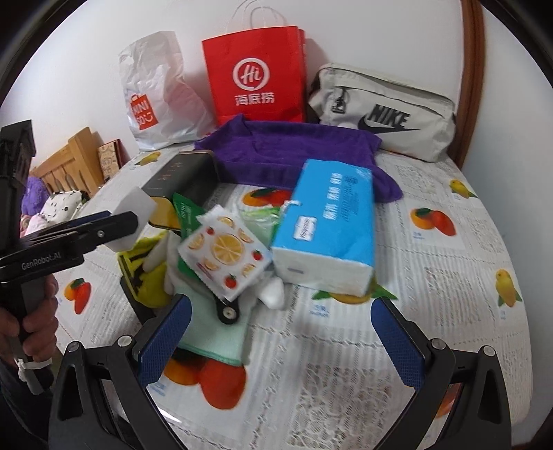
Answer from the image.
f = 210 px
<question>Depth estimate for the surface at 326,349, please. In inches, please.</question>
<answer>6.4</answer>
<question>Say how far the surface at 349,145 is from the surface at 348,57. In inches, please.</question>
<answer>11.4</answer>
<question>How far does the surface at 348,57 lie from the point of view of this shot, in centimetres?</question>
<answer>39.8</answer>
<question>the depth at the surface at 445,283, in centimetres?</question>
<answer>19.0</answer>
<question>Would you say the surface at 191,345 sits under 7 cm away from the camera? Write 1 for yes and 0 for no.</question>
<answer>0</answer>
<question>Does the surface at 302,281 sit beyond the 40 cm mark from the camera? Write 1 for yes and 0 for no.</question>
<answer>0</answer>
